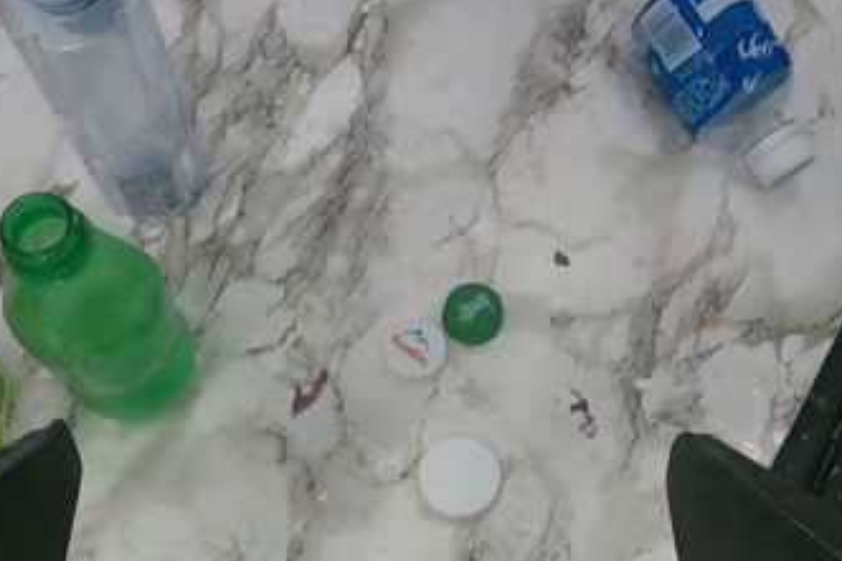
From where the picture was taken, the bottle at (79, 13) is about 0.37 meters away.
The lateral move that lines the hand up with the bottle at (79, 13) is 0.12 meters left.
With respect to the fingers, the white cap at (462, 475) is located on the right.
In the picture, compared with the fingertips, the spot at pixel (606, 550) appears lower.
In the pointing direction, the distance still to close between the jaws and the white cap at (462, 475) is 0.16 meters.
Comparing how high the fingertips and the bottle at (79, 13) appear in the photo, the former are lower.
